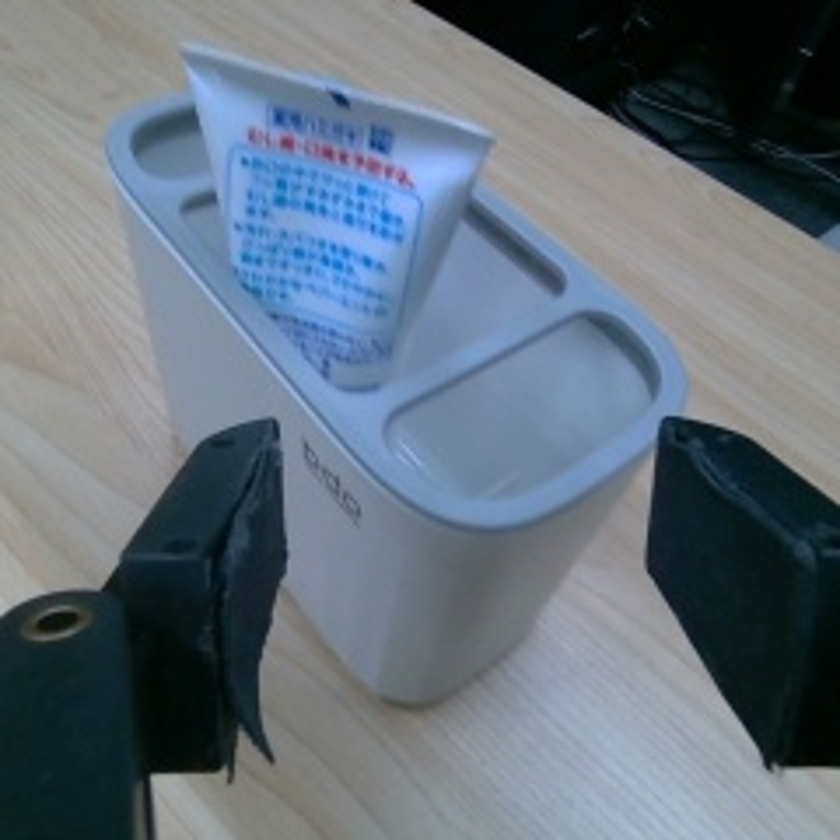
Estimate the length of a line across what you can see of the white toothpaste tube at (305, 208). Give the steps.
True size ≈ 4.9 cm
Edge pixels: (273, 320), (340, 87)
Apparent size = √((340 - 273)² + (320 - 87)²) = 242 px
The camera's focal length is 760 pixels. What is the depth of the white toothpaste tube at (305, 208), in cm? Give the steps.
Depth = focal length × true size / apparent size = 760 × 4.9 / 242 = 15.4 cm
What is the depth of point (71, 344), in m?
0.294
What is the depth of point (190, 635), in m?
0.069
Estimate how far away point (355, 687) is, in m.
0.226
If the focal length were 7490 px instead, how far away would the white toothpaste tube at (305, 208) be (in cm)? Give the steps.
Depth = focal length × true size / apparent size = 7490 × 4.9 / 242 = 151.7 cm
